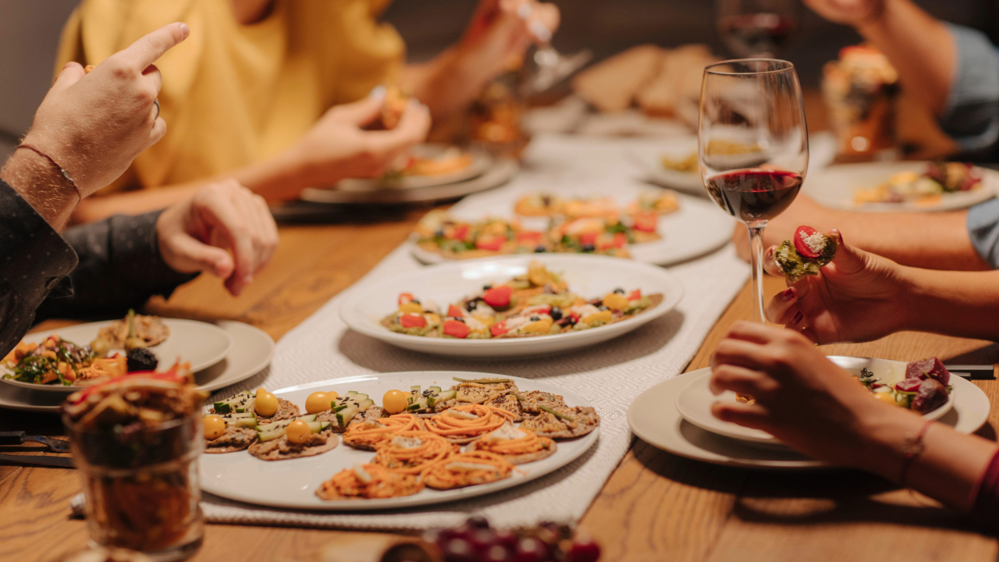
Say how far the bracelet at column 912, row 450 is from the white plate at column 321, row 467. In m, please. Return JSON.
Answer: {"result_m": 0.428}
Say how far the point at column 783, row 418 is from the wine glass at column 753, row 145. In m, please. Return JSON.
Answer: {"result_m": 0.300}
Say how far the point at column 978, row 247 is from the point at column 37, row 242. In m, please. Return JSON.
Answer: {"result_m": 0.865}
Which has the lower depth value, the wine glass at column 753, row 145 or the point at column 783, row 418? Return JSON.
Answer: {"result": "point at column 783, row 418"}
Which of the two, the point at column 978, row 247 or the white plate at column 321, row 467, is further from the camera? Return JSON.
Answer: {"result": "point at column 978, row 247"}
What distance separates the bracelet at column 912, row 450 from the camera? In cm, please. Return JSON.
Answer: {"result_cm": 85.8}
